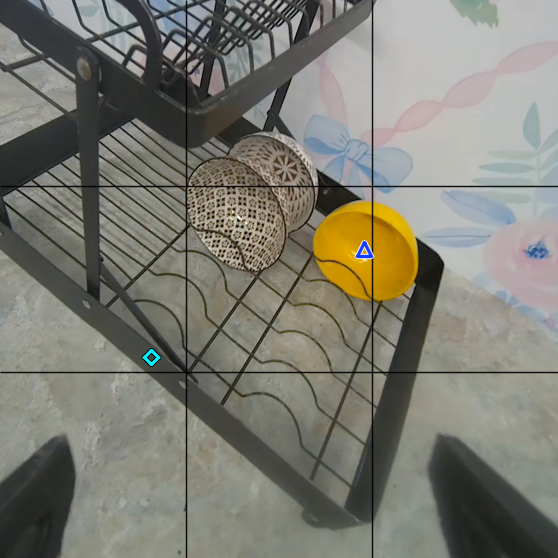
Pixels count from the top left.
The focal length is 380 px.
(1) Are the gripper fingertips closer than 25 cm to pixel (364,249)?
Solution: Nope.
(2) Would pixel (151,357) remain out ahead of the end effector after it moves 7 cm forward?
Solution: Yep.
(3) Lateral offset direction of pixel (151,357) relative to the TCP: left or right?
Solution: Left.
